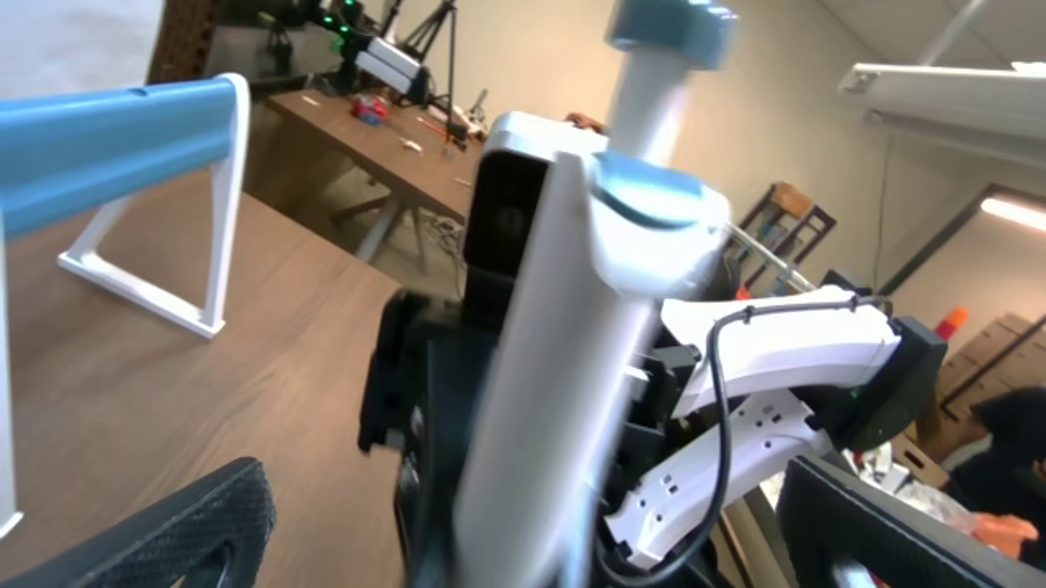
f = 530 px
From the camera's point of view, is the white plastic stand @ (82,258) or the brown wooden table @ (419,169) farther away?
The brown wooden table is the more distant one.
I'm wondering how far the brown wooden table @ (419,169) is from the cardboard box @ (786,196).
It's about 338.6 cm.
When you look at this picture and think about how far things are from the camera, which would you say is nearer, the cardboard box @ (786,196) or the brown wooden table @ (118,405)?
The brown wooden table, by the look of it.
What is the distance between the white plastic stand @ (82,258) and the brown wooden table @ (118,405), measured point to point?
approx 19.5 cm
